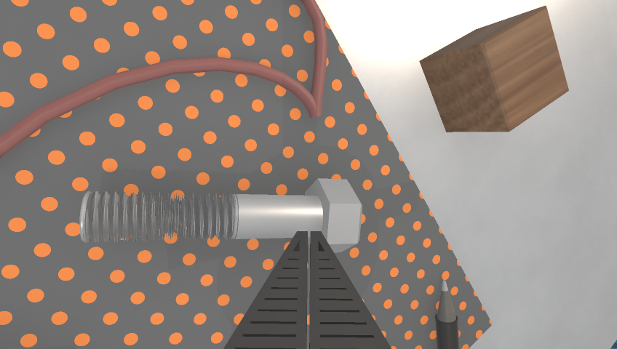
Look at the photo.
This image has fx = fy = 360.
In gripper-forward terms, how far away is the cube from the tips? A rough figure will do. Around 3 in
Lateral offset direction of the bolt relative to the TCP: left or right? Left
How far past the fingertips, in the pointing direction, is point column 599, row 214? A rough figure will do. Around 3 in
how much to nudge the hand left or right for the cube
A rough figure will do. 3 in right
Distance between end-effector fingertips and point column 567, row 309? A rough figure will do. Around 10 in
From the wrist camera view, how far is point column 172, row 95 from the fingertips? A rough figure will do. Around 3 in
